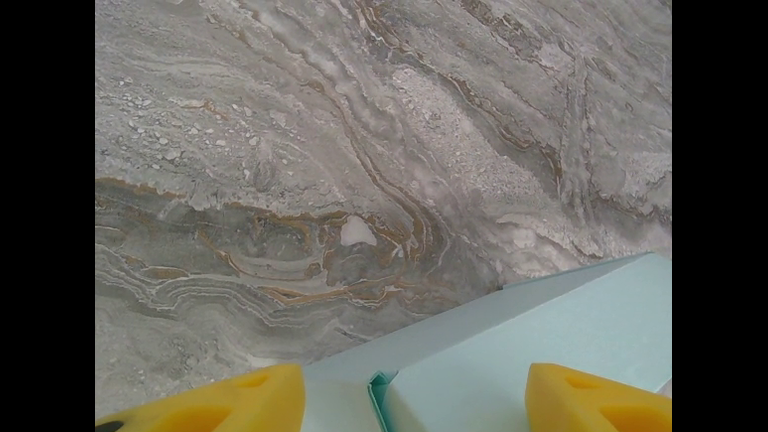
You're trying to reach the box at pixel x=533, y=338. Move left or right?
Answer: right
